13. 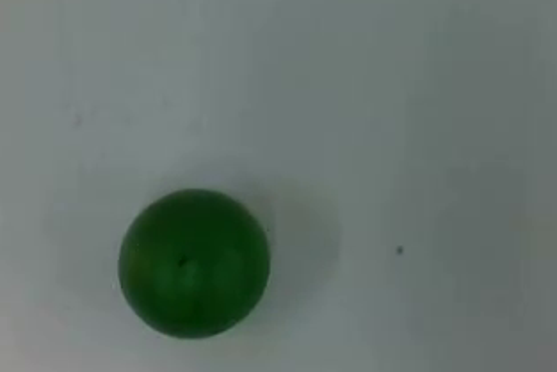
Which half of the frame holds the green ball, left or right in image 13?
Left
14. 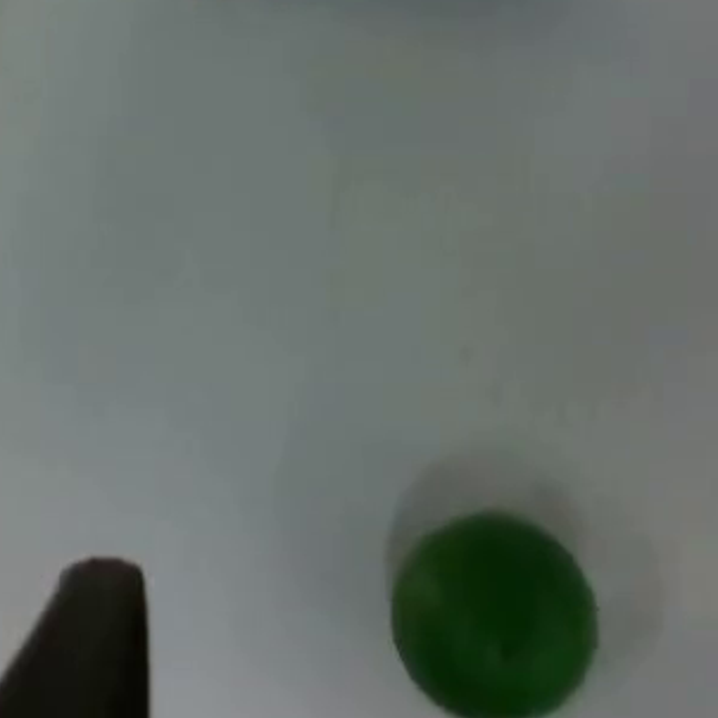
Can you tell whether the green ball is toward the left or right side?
Right
